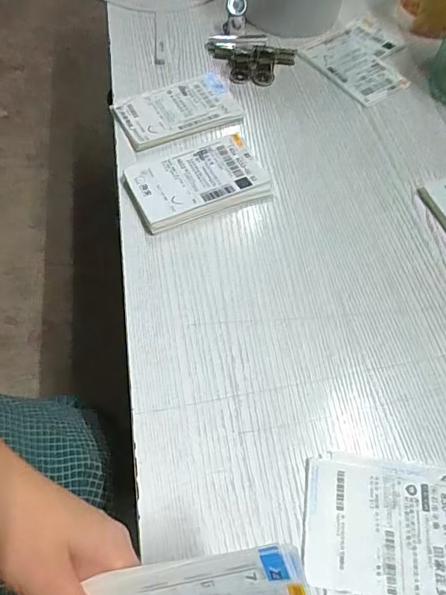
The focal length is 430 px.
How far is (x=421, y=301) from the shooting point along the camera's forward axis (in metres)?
0.39

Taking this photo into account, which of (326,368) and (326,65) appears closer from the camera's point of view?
(326,368)

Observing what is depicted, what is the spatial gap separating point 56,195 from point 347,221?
1.07 meters

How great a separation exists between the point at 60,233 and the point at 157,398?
99.0cm

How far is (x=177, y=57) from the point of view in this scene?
539mm

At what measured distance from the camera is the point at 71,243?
3.871 feet

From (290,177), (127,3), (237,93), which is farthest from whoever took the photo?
(127,3)

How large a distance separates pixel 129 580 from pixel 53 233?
1.12 meters

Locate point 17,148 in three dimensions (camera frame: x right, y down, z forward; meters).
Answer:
(-0.641, -0.464, 1.295)

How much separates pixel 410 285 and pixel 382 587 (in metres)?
0.23

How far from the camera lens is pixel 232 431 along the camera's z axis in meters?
0.33

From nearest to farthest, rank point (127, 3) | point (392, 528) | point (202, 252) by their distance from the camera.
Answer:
1. point (392, 528)
2. point (202, 252)
3. point (127, 3)

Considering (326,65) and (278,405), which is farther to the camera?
(326,65)

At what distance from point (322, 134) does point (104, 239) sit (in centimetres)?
83.2

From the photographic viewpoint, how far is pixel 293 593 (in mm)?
195

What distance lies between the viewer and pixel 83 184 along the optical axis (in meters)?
1.29

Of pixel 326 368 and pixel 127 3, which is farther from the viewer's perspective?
pixel 127 3

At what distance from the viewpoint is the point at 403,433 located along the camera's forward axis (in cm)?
33.0

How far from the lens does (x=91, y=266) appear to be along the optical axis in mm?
1140

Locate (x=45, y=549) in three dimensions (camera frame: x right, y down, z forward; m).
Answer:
(-0.090, 0.128, 0.220)

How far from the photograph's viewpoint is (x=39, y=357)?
102.2cm

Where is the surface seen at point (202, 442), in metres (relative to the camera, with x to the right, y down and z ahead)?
(-0.016, 0.108, 0.322)

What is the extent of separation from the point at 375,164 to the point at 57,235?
969 mm
